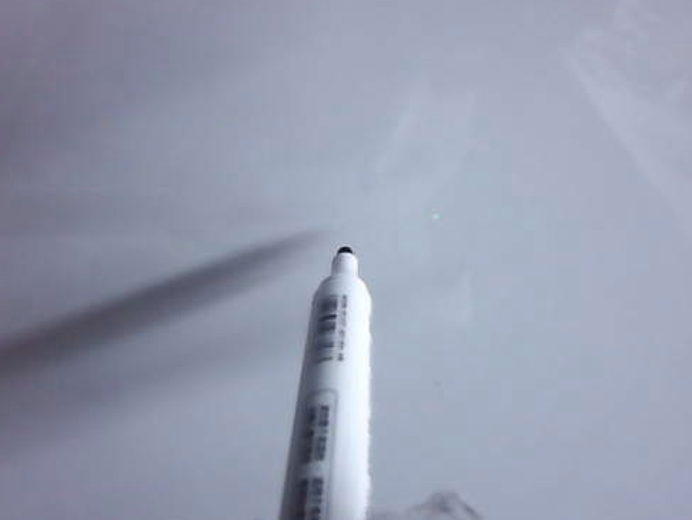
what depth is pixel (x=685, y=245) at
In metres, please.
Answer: About 0.188 m.
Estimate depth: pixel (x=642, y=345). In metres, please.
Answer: About 0.209 m.
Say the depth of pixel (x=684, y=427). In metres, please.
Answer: About 0.226 m.
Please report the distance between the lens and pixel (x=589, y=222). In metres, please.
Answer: About 0.188 m.
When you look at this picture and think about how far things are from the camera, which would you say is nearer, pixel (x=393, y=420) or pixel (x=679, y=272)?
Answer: Pixel (x=679, y=272).
